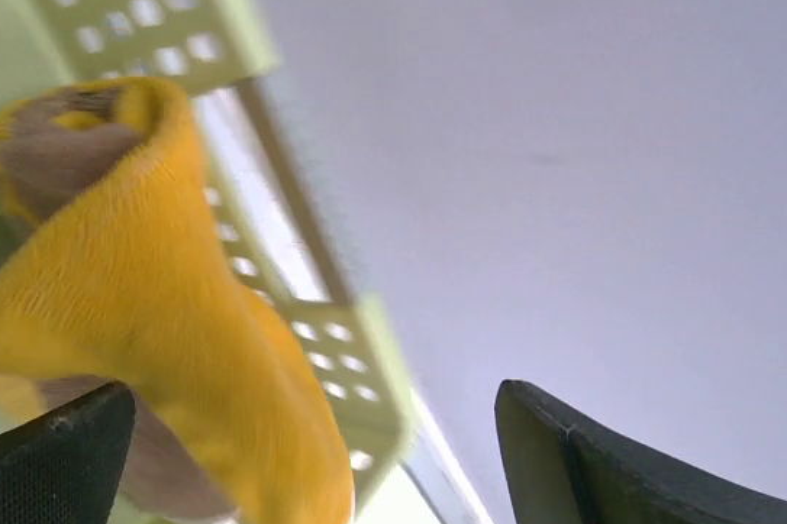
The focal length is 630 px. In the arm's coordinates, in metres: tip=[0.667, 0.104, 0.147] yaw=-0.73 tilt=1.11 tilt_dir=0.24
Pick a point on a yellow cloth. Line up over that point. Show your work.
Yellow cloth: at (87, 268)
Going straight down, the gripper lands at: (79, 359)
Error right in the picture: about -0.039 m
Error up in the picture: about 0.030 m
Picture right, in the arm's axes = (cos(yaw), sin(yaw)) = (cos(-0.73), sin(-0.73)) = (0.745, -0.667)
Picture up, in the arm's axes = (-sin(yaw), cos(yaw)) = (0.667, 0.745)
Move = error right * picture right + error up * picture up = -0.039 * (0.745, -0.667) + 0.030 * (0.667, 0.745) = (-0.009, 0.048) m
New position = tip + move = (0.667, 0.104) + (-0.009, 0.048) = (0.658, 0.152) m
Length of the move = sqrt((-0.009)^2 + 0.048^2) = 0.049 m
Already lined up (within 0.02 m)? 0.049 >= 0.02, so no
